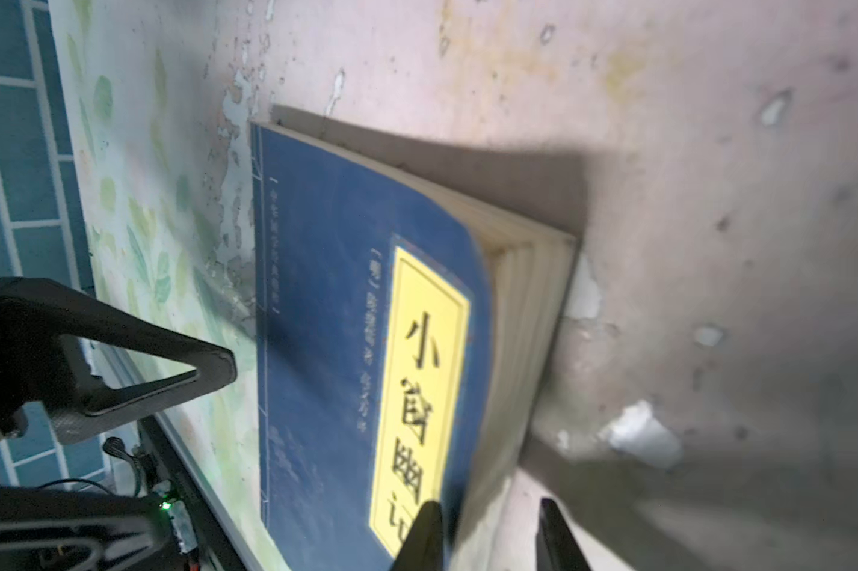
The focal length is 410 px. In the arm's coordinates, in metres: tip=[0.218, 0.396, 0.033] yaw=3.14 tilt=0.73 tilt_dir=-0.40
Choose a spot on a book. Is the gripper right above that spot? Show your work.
Book: at (410, 283)
Where the gripper would land: (478, 520)
Gap right in the image: about -0.011 m
Gap up in the image: about 0.052 m
Image right, in the arm's axes = (cos(yaw), sin(yaw)) = (cos(3.14), sin(3.14)) = (-1.000, 0.002)
Image up, in the arm's axes = (-sin(yaw), cos(yaw)) = (-0.002, -1.000)
Move = gap right * image right + gap up * image up = -0.011 * (-1.000, 0.002) + 0.052 * (-0.002, -1.000) = (0.011, -0.052) m
Goal = tip + move = (0.218, 0.396) + (0.011, -0.052) = (0.229, 0.344) m
Length of the move = sqrt(0.011^2 + (-0.052)^2) = 0.053 m
Lined up (within 0.02 m)? 0.053 >= 0.02, so no
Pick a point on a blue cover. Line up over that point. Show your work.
Blue cover: at (337, 216)
Where the gripper would land: (478, 520)
Gap right in the image: about -0.041 m
Gap up in the image: about 0.064 m
Image right, in the arm's axes = (cos(yaw), sin(yaw)) = (cos(3.14), sin(3.14)) = (-1.000, 0.002)
Image up, in the arm's axes = (-sin(yaw), cos(yaw)) = (-0.002, -1.000)
Move = gap right * image right + gap up * image up = -0.041 * (-1.000, 0.002) + 0.064 * (-0.002, -1.000) = (0.041, -0.064) m
Goal = tip + move = (0.218, 0.396) + (0.041, -0.064) = (0.259, 0.332) m
Length of the move = sqrt(0.041^2 + (-0.064)^2) = 0.076 m
Lined up before the move (within 0.02 m)? 0.076 >= 0.02, so no
